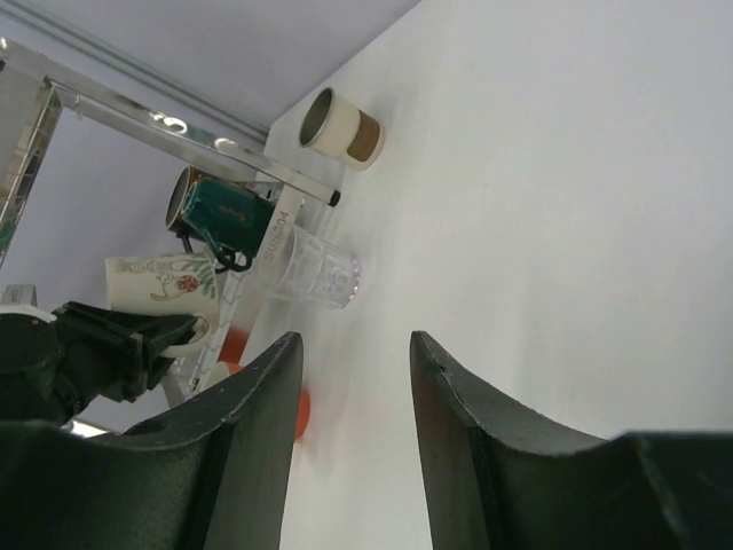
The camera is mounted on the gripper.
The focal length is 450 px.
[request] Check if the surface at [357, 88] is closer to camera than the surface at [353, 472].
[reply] no
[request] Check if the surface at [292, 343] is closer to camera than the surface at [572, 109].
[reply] yes
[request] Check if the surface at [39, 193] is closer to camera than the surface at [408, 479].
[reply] no
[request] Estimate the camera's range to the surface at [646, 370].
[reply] approx. 9.5 inches
